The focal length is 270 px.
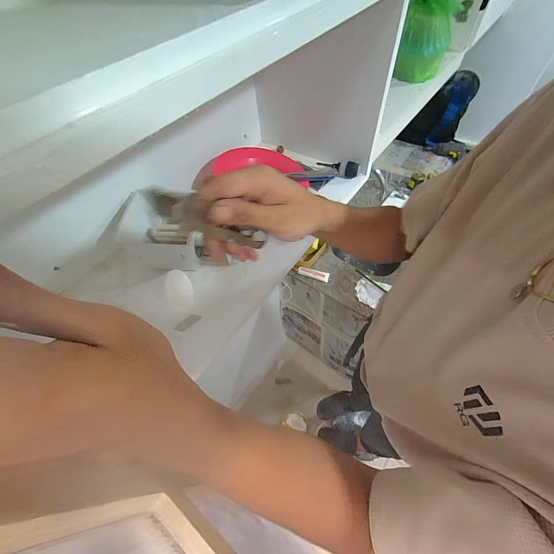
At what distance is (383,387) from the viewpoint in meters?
0.443

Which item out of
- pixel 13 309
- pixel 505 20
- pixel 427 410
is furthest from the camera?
pixel 505 20

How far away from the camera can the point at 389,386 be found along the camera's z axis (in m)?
0.428

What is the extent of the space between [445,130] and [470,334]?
184.6 centimetres

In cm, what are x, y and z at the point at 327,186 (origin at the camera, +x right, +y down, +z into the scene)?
(12.2, -21.8, 64.1)

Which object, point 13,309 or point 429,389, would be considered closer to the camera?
point 13,309

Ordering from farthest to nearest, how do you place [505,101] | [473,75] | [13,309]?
1. [505,101]
2. [473,75]
3. [13,309]

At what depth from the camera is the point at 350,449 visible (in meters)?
1.305

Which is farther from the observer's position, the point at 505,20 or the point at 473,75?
the point at 473,75

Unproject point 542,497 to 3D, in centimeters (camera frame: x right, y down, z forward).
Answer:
(17.6, 14.6, 17.7)

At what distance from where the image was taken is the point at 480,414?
0.829ft

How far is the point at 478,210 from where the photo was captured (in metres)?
0.269

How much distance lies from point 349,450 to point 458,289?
1319mm

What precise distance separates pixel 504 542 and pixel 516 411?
8.9 cm

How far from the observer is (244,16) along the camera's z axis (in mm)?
227

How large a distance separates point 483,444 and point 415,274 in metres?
0.205

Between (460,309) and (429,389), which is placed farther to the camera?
(429,389)

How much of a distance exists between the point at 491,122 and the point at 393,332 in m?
2.016

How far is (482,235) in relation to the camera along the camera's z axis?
26.6 cm

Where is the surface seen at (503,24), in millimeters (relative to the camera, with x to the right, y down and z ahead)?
(1113, -1244, 1309)

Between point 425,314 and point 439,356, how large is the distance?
0.180 feet

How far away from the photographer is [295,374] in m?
1.924

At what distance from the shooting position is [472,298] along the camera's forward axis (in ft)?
0.889
